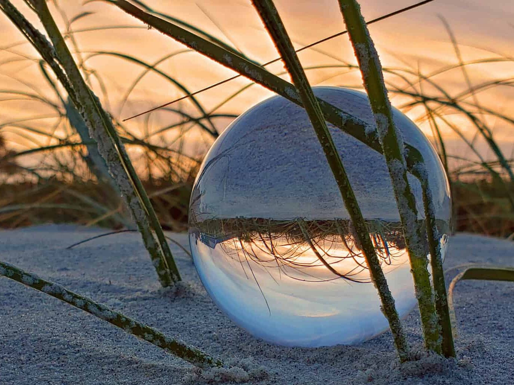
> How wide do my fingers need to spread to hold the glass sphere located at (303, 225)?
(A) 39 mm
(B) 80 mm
B
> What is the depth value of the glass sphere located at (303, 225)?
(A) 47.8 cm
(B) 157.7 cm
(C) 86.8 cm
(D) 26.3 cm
D
